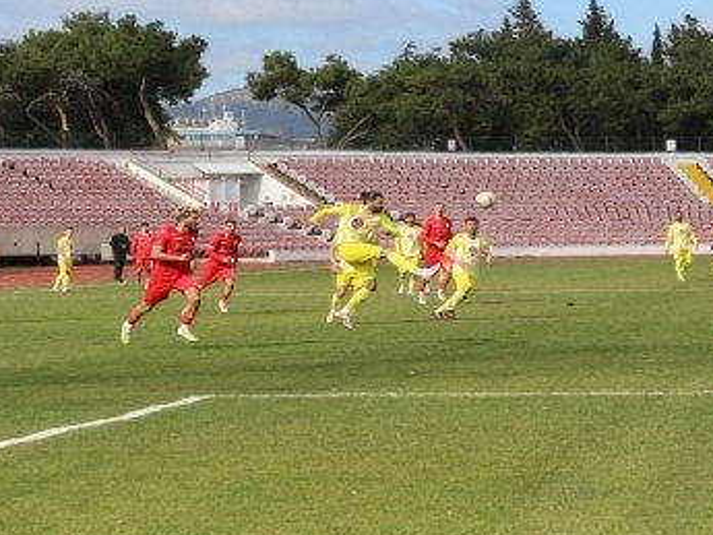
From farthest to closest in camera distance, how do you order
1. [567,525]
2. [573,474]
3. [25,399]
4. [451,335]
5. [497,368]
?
[451,335] → [497,368] → [25,399] → [573,474] → [567,525]

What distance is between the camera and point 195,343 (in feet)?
87.9

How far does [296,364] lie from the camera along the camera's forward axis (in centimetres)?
2260

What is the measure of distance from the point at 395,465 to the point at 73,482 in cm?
216

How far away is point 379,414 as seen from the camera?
643 inches

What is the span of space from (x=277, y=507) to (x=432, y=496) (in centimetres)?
96

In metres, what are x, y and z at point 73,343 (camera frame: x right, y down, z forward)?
(-4.04, 1.09, 27.33)

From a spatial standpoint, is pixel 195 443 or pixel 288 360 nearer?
pixel 195 443

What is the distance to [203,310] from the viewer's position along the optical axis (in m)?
37.3

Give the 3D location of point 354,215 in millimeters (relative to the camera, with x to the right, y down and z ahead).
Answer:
(-33, -825, 30653)

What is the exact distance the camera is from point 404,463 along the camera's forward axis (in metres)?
12.9

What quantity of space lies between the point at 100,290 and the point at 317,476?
3908 centimetres

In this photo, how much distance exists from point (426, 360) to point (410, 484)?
11183 millimetres

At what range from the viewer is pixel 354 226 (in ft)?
101

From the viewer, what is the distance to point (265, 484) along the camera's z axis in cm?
1196

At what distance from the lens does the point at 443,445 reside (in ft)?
45.9

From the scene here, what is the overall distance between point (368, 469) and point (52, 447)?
8.95 feet

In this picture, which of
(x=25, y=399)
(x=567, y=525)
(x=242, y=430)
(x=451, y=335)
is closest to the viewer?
(x=567, y=525)

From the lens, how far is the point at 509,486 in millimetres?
11749

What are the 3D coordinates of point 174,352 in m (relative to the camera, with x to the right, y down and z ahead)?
(-2.38, 1.11, 25.06)

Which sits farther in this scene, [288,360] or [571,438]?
[288,360]

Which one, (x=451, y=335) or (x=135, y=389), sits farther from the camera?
(x=451, y=335)

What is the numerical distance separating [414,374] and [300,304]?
19.0 m
